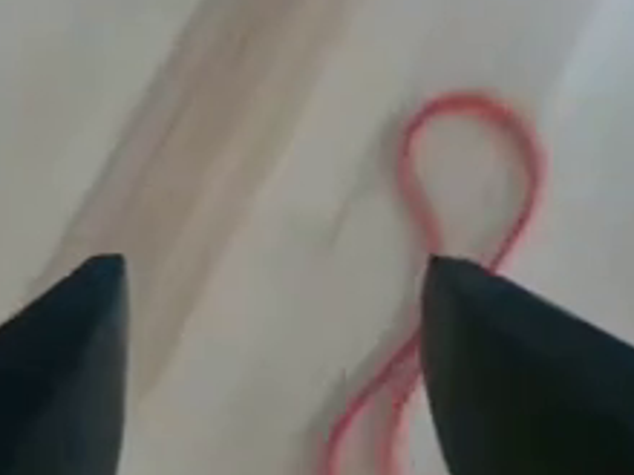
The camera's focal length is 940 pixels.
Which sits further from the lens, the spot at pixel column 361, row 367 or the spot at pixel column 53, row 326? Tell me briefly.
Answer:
Probably the spot at pixel column 361, row 367.
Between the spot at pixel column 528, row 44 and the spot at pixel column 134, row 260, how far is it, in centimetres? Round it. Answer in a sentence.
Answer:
I'd say 9 centimetres.
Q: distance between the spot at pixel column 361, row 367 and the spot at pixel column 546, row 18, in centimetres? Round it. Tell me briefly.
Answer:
Straight line: 8 centimetres.
